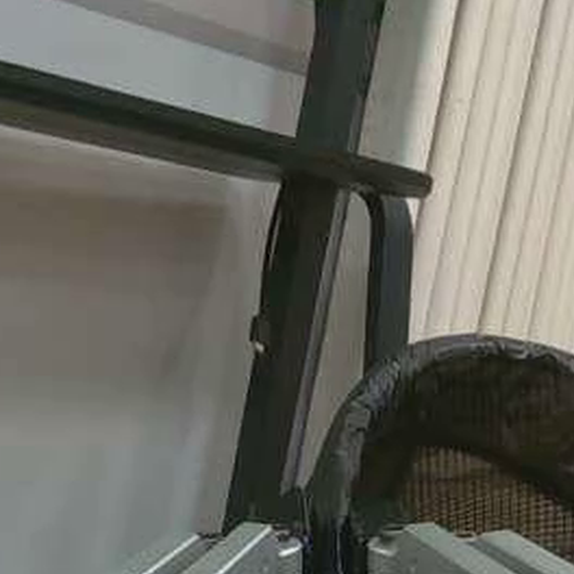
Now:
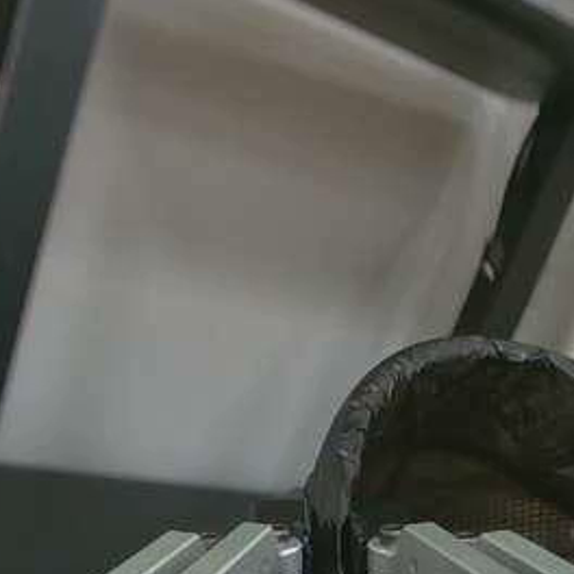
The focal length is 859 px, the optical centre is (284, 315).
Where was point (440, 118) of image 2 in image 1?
[192, 208]
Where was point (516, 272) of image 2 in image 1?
[289, 339]
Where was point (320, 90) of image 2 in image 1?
[66, 204]
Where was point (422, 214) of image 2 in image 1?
[196, 299]
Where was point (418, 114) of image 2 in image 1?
[170, 208]
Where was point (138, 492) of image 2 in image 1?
out of view
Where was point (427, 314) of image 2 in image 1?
[224, 391]
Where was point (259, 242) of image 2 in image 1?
[36, 360]
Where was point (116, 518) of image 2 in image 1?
out of view
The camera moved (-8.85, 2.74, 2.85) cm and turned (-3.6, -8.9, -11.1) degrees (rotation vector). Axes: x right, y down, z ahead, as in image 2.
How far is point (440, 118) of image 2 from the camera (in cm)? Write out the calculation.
Same point in image 1: (192, 208)
Lens distortion: small
Without the rotation = (192, 208) rotated by (3.6, 8.9, 11.1) degrees = (353, 150)
Disparity in x = 353 - 440 = -87 px
Pixels from centre = 353 - 284 = 69 px
Depth = (focal length * move right - pixels from centre * move ahead) / disparity = (859 * (-8.85) - 69 * 2.85) / (-87) = (-7602.15 - 196.65) / (-87) = -7798.8 / (-87) = 89.6 cm
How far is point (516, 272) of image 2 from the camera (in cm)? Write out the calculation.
Same point in image 1: (289, 339)
Lens distortion: small
Without the rotation = (289, 339) rotated by (3.6, 8.9, 11.1) degrees = (423, 299)
Disparity in x = 423 - 516 = -93 px
Pixels from centre = 423 - 284 = 139 px
Depth = (focal length * move right - pixels from centre * move ahead) / disparity = (859 * (-8.85) - 139 * 2.85) / (-93) = (-7602.15 - 396.15) / (-93) = -7998.3 / (-93) = 86.0 cm
